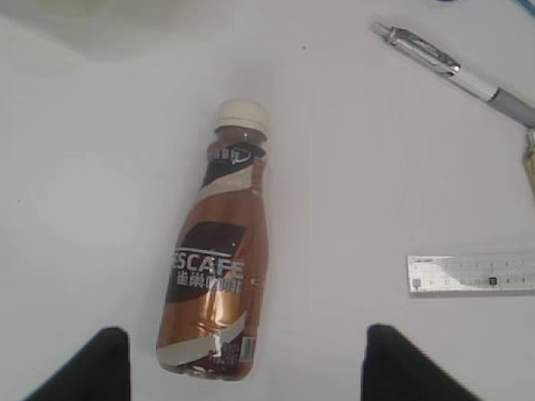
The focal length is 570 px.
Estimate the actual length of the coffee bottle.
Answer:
Along its longest axis, the coffee bottle measures 6.3 inches.
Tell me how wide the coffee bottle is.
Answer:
Edge to edge, the coffee bottle spans 2.0 inches.
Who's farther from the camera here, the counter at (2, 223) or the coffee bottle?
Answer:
Of the counter and the coffee bottle, the one with the larger depth is the counter.
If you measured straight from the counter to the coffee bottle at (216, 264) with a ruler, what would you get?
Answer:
The real-world distance between the counter and the coffee bottle is approximately 5.8 inches.
